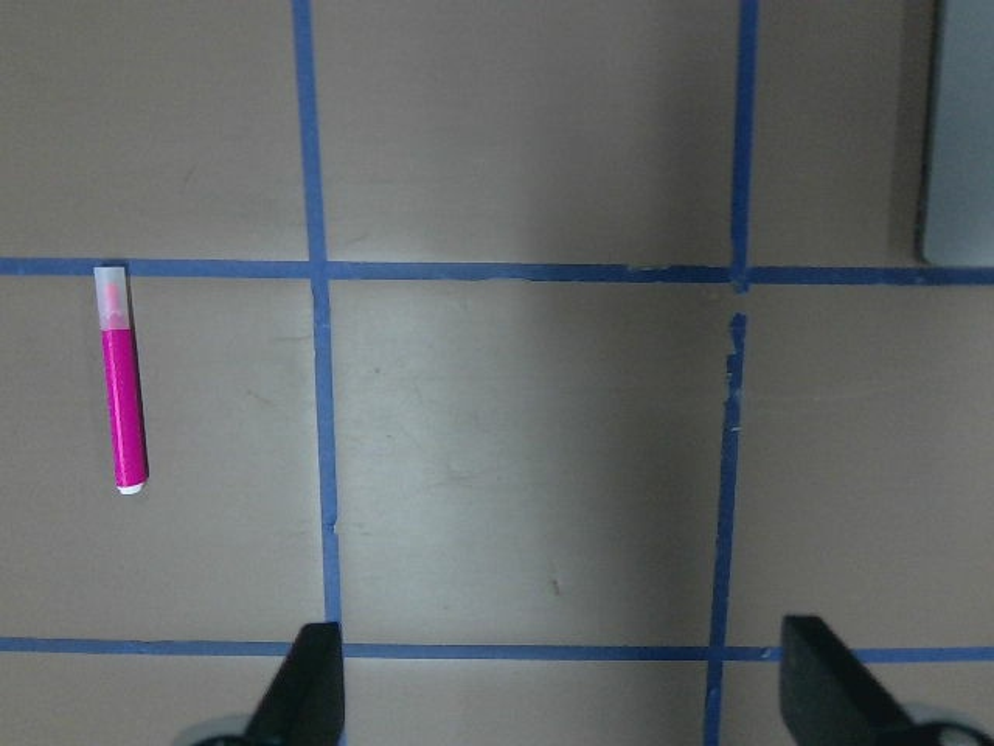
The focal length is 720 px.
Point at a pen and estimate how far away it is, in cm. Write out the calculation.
Pixel: (112, 283)
Opposite edges: (110, 268), (133, 493)
Span in the image = √((133 - 110)² + (493 - 268)²) = 226 px
True span ≈ 13.3 cm
Distance = focal length × true span / span in the image = 720 × 13.3 / 226 = 42.4 cm
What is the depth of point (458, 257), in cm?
41.1
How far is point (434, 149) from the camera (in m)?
0.400
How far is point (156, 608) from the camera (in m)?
0.453
